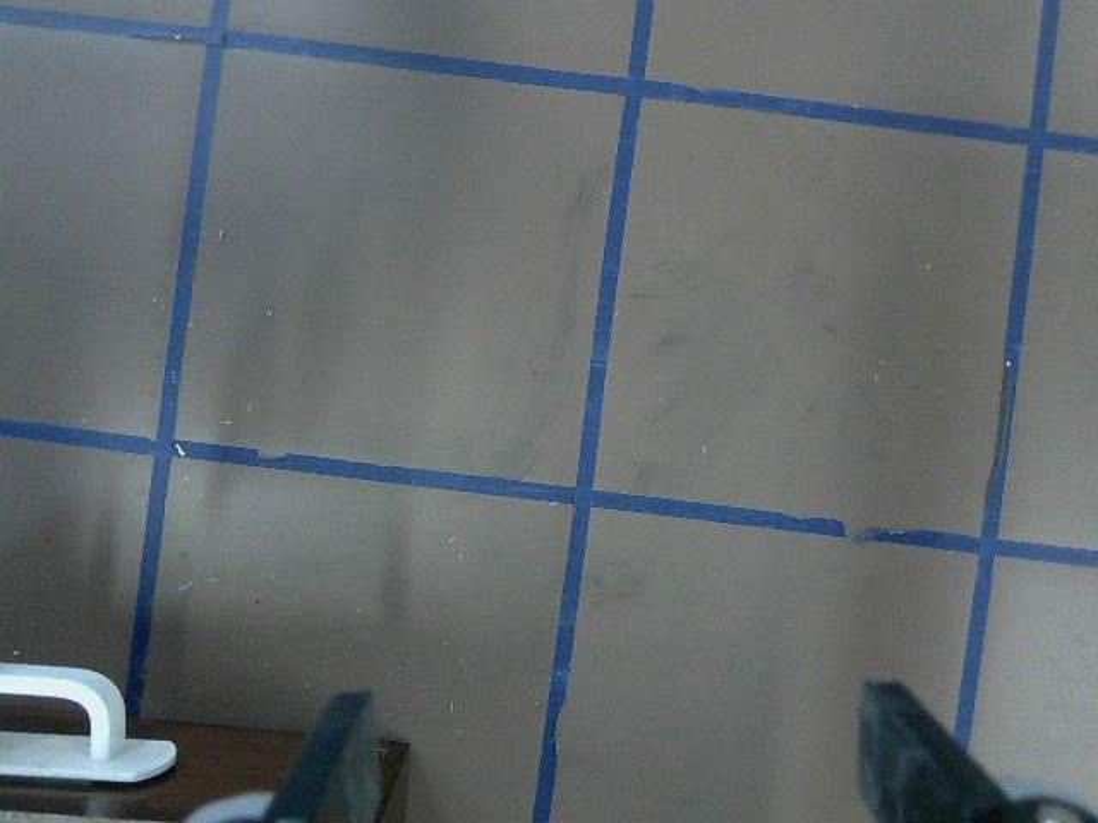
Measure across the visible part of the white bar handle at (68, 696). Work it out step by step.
Physical span ≈ 5.2 cm
Edge pixels: (24, 664), (124, 736)
Span in pixels = √((124 − 24)² + (736 − 664)²) = 123 px
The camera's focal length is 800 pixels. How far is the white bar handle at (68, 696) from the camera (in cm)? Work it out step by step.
Distance from the camera = focal length × physical span / span in pixels = 800 × 5.2 / 123 = 33.8 cm
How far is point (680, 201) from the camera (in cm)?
45.6
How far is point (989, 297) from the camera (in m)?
0.458
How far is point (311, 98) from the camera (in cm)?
45.3
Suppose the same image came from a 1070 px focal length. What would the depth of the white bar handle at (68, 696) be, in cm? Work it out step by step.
Distance from the camera = focal length × physical span / span in pixels = 1070 × 5.2 / 123 = 45.2 cm
